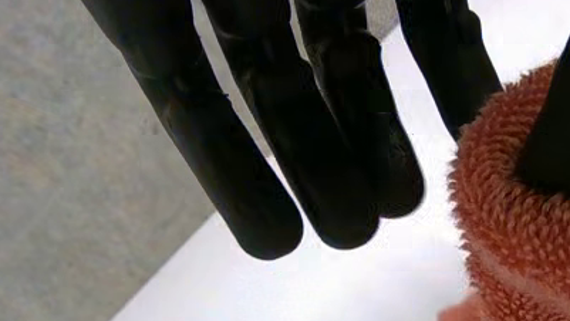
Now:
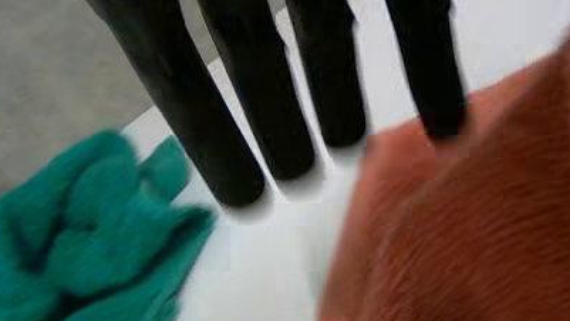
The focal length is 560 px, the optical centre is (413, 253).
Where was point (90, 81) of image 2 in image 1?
[57, 297]
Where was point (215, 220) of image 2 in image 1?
out of view
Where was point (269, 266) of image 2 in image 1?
out of view
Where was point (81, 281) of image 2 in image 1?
out of view
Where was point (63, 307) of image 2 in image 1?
out of view
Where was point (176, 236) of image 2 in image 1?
out of view
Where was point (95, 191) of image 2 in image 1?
out of view
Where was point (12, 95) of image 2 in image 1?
out of view
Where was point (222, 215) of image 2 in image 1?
out of view
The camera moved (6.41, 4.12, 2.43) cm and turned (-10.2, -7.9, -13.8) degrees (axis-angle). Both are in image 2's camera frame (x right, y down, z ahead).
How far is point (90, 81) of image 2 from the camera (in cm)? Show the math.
Same point in image 1: (57, 297)
Lens distortion: small
With the camera's turn undone = (57, 297) rotated by (10.2, 7.9, 13.8) degrees = (164, 126)
Disparity in x = 164 − 90 = 74 px
Pixels from centre = 164 − 413 = -249 px
Depth = (focal length × move right − pixels from centre × move ahead) ÷ disparity = (560 × 6.41 − (-249) × 2.43) ÷ 74 = (3589.6 − (-605.07)) ÷ 74 = 4194.67 ÷ 74 = 56.7 cm
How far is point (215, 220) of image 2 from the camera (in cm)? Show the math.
Same point in image 1: out of view, so can't triangulate
Estimated depth ≈ 28.3 cm
